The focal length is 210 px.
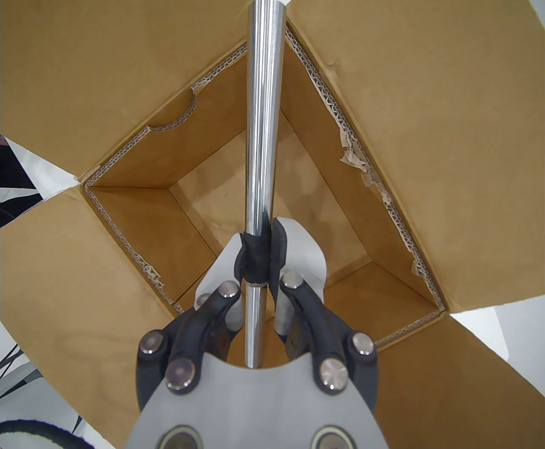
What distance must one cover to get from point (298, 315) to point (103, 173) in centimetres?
21.4

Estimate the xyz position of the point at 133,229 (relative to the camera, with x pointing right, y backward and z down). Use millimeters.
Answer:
(-137, -210, 3)

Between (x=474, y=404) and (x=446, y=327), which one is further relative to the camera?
(x=446, y=327)

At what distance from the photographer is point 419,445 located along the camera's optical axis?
0.124m

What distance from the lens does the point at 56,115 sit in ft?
0.447

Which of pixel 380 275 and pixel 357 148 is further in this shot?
pixel 380 275

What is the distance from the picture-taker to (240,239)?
4.76 inches

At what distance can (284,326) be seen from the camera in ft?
0.299

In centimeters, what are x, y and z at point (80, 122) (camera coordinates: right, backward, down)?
(-14.2, -14.7, -8.1)

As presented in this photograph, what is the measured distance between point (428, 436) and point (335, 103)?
0.249 m

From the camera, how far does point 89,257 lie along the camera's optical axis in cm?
18.1

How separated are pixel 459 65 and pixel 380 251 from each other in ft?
0.668

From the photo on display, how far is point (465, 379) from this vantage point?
0.463 ft

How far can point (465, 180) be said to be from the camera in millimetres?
135

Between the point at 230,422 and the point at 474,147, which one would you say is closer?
the point at 230,422

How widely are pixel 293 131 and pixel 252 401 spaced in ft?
1.047

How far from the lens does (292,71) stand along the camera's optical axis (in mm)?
176
